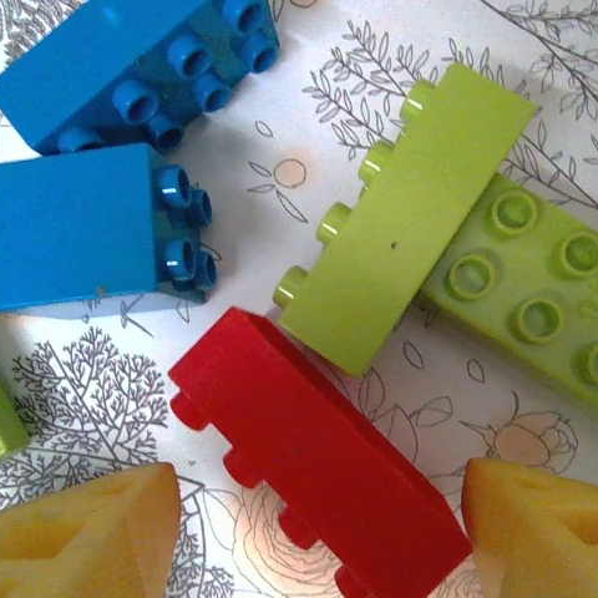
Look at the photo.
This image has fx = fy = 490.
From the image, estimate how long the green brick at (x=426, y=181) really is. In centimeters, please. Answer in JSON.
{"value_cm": 6.3}
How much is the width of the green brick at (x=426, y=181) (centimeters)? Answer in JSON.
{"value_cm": 1.9}
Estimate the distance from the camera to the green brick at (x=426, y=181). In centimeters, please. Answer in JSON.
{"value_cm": 9.4}
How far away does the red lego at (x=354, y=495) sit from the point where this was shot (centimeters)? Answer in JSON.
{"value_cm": 9.0}
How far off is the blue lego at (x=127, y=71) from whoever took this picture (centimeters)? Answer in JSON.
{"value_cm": 10.3}
